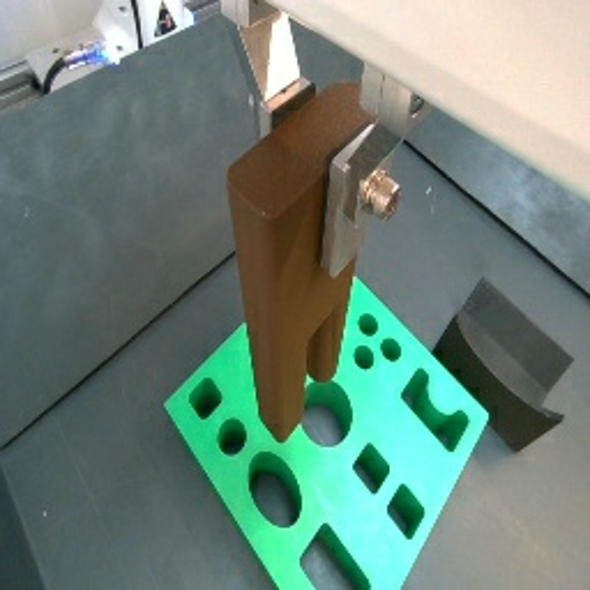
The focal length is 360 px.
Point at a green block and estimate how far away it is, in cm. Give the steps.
Pixel: (231, 415)
Endpoints: (242, 532), (428, 353)
Apparent span = sqrt((428 - 242)^2 + (532 - 353)^2) = 258 px
Actual span: about 23.2 cm
Distance = focal length * actual span / apparent span = 360 * 23.2 / 258 = 32.4 cm
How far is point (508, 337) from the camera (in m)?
0.445
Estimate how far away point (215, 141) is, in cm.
45.9
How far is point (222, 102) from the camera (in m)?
0.459
